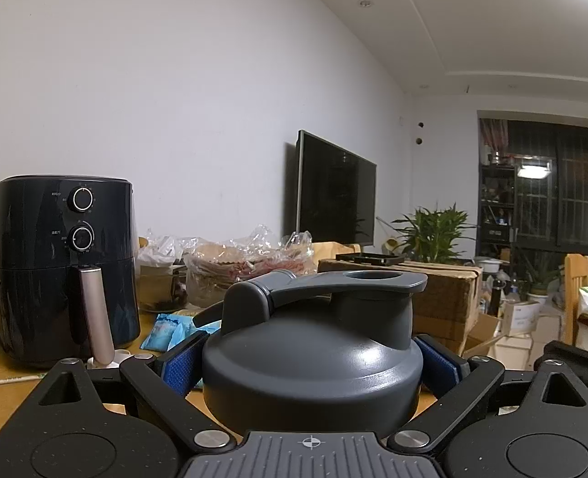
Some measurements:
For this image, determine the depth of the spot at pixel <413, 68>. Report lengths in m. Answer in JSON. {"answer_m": 2.64}
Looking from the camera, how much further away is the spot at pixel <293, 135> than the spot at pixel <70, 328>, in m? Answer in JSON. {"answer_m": 1.25}
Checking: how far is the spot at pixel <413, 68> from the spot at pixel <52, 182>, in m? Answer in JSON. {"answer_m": 3.03}
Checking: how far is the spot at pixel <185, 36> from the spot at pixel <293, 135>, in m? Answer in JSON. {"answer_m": 0.76}
